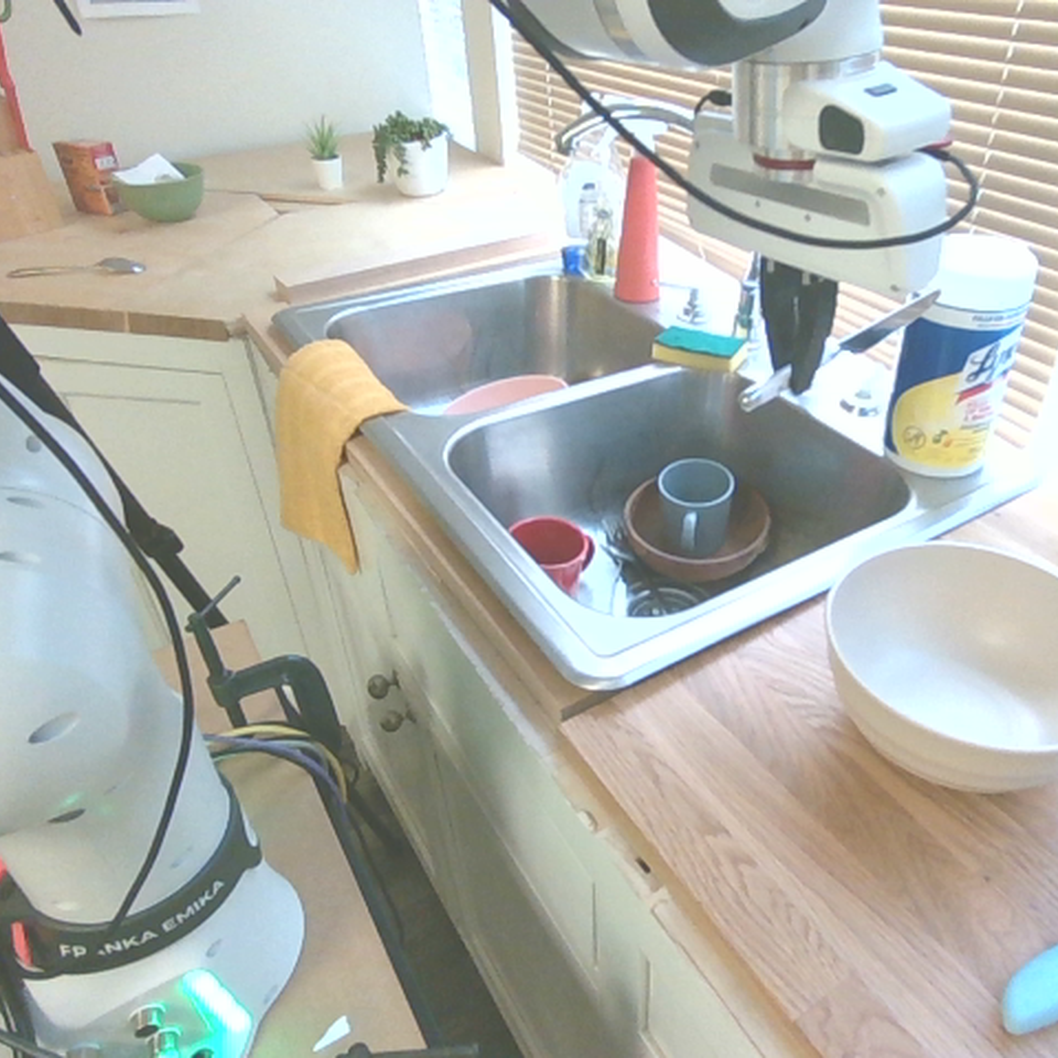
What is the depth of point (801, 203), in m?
0.549
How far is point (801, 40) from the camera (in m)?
0.478
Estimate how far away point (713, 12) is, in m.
0.415
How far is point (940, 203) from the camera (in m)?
0.504
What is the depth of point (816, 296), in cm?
58.4
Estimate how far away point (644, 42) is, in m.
0.443
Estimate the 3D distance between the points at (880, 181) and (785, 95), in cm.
7.5
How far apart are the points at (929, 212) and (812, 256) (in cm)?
8.1
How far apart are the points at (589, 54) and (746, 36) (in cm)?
11.0
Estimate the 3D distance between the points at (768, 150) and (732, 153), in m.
0.048
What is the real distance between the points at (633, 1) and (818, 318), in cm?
24.6
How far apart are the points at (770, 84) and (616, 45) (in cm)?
9.4
